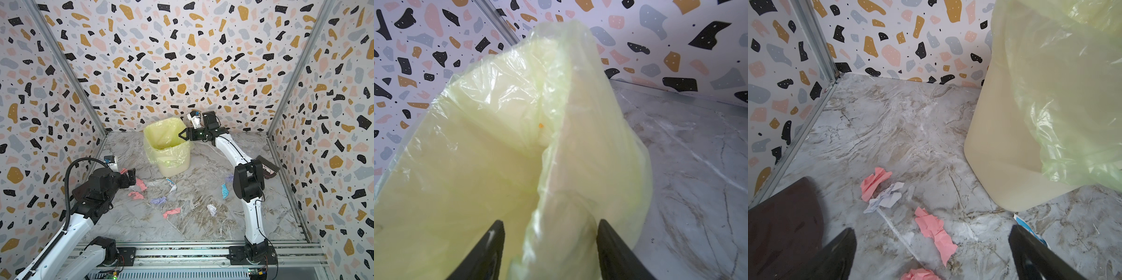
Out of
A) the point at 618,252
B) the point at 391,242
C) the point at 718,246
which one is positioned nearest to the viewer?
the point at 618,252

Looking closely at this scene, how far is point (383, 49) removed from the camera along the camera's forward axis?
39.9 cm

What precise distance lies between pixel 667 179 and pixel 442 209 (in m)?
0.327

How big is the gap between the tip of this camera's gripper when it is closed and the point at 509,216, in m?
0.189

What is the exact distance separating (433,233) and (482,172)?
0.085 metres

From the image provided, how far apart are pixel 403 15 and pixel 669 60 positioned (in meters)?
0.655

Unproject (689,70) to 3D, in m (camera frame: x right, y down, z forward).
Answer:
(0.217, -0.110, 0.283)

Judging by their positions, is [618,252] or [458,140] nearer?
[618,252]

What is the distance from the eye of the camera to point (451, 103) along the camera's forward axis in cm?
18.5

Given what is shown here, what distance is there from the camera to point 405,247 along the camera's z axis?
0.156 metres

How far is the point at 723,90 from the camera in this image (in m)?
0.278

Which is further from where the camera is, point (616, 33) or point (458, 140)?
point (616, 33)

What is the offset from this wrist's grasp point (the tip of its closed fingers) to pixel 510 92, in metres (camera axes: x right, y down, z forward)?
(-0.046, -0.097, 0.069)

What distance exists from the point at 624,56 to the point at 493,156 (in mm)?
323

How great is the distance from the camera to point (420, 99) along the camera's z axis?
0.489 metres

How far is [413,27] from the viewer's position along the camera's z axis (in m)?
0.417

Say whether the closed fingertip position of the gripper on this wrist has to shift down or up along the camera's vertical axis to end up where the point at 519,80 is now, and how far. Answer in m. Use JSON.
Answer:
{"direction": "up", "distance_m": 0.104}

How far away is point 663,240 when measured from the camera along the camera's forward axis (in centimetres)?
23.8

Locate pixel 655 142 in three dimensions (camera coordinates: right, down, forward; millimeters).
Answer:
(169, 4, 298)

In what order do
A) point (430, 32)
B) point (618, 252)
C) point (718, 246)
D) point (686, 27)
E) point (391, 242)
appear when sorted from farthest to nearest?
point (430, 32), point (686, 27), point (718, 246), point (391, 242), point (618, 252)

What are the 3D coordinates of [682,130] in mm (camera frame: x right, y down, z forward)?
(206, -16, 285)

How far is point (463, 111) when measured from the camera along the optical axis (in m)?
0.194

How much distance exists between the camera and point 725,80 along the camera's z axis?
26.2 centimetres

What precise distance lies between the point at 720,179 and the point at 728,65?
0.153m

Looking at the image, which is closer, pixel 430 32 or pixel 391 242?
pixel 391 242

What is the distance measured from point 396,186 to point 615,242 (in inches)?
8.56

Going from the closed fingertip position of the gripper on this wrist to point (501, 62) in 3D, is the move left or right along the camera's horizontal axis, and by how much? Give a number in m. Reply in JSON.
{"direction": "left", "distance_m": 0.048}
